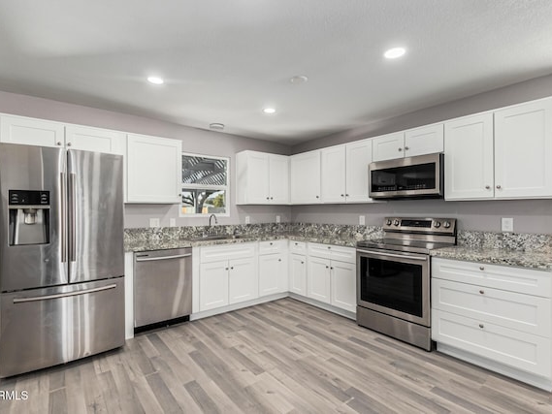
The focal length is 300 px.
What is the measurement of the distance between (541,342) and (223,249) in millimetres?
3082

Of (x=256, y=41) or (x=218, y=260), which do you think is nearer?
(x=256, y=41)

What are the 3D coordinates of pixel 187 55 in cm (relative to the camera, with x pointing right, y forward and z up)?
(-69, 229, 118)

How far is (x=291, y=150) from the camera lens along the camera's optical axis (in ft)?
18.1

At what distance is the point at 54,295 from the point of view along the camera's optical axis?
7.99ft

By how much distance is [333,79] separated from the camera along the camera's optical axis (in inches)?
107

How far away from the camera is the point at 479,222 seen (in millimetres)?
3047

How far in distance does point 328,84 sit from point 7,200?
9.57 ft

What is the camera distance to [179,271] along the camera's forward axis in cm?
339

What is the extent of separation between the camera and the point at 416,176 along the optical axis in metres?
3.20

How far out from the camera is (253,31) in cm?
198

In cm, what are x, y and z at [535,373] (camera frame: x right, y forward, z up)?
(190, 221, -123)

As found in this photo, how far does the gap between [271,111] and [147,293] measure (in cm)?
252

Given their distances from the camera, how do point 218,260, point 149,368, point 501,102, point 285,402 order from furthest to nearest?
point 218,260
point 501,102
point 149,368
point 285,402

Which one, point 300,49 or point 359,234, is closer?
point 300,49

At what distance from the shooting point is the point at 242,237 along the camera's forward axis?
14.5ft

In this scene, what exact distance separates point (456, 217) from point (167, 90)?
330cm

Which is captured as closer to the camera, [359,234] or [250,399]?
[250,399]

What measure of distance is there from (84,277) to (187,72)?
2.03m

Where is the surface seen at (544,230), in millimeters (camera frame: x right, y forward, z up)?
(2380, 2673, -207)

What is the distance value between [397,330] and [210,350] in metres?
1.86

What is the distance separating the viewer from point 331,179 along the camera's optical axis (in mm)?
4230

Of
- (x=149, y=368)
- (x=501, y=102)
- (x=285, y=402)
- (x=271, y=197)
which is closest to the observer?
(x=285, y=402)
